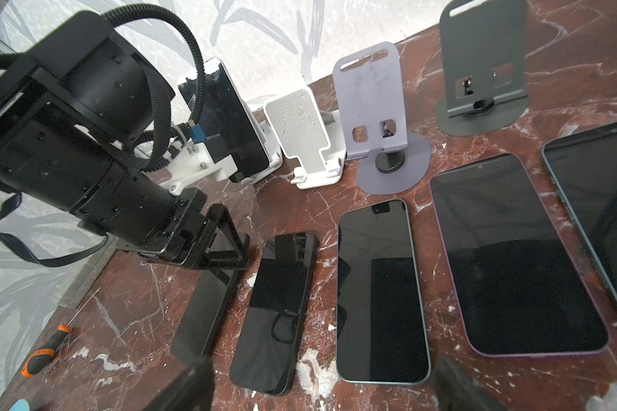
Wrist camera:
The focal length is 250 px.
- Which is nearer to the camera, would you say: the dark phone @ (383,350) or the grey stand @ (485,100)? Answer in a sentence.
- The closer one is the dark phone.
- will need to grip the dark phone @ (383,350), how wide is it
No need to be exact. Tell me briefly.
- 70 millimetres
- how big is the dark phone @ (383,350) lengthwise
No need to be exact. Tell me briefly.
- Around 147 millimetres, longest side.
